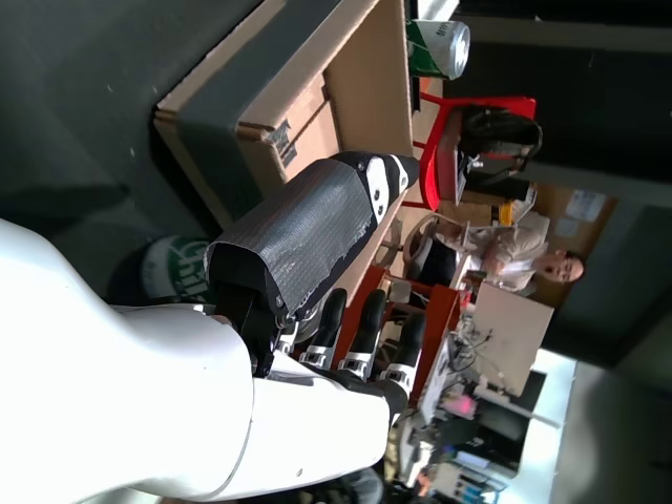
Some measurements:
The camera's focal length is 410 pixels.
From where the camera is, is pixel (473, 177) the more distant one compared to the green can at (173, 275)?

yep

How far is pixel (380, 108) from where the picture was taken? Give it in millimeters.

422 millimeters, roughly.

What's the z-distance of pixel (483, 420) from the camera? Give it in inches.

The depth is 94 inches.

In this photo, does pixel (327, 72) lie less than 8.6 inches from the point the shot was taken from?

nope

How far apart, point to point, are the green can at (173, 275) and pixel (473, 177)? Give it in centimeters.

About 220 centimeters apart.

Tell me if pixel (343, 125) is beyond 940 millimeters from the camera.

nope

